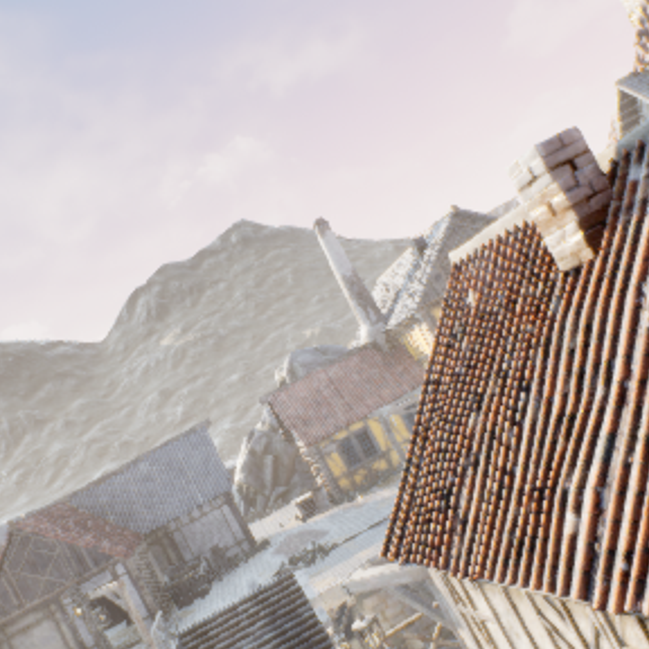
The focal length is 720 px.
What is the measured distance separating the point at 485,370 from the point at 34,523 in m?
21.2

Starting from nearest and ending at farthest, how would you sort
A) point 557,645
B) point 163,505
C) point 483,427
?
point 557,645 → point 483,427 → point 163,505

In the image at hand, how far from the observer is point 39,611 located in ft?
78.8

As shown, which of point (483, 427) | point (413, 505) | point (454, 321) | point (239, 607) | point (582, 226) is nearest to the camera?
point (582, 226)

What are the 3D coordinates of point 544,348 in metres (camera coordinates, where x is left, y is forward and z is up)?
(-2.11, 7.37, -0.28)

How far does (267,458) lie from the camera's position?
40822 mm

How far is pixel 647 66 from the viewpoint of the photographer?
1149 inches

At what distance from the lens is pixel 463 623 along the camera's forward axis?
8.07 meters

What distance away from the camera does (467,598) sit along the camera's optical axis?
766 cm

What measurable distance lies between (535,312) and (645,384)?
2052 mm

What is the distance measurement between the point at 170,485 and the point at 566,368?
26.4 meters

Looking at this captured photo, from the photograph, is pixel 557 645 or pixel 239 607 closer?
pixel 557 645

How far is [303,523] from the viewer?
31.3m

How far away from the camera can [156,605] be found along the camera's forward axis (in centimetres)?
2484

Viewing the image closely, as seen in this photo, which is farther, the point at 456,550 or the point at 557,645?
the point at 456,550

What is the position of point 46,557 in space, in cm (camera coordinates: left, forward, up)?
(999, 2410, -839)

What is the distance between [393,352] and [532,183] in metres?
27.4

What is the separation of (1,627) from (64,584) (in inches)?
108

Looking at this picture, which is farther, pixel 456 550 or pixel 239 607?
pixel 239 607

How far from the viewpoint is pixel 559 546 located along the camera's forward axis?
6008mm

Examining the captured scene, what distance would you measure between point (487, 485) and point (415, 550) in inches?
58.1

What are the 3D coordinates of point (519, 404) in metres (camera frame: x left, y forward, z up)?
(-1.89, 7.37, -0.84)

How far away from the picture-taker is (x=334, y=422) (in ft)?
106
